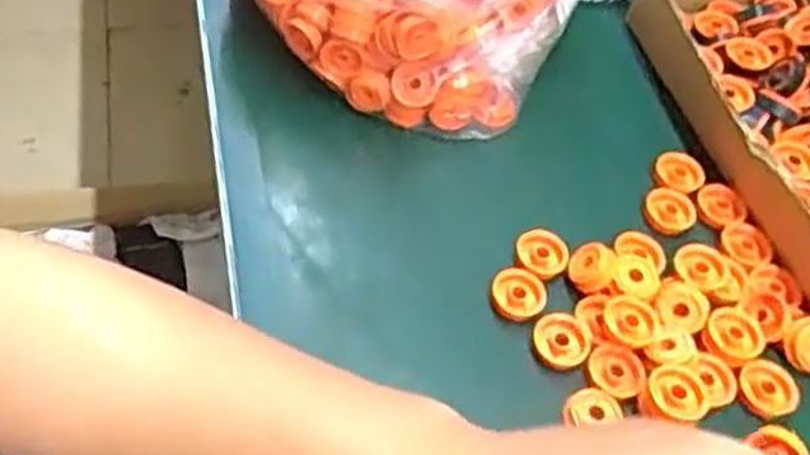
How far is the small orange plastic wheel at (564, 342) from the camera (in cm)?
44.0
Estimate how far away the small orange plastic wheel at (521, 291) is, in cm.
45.6
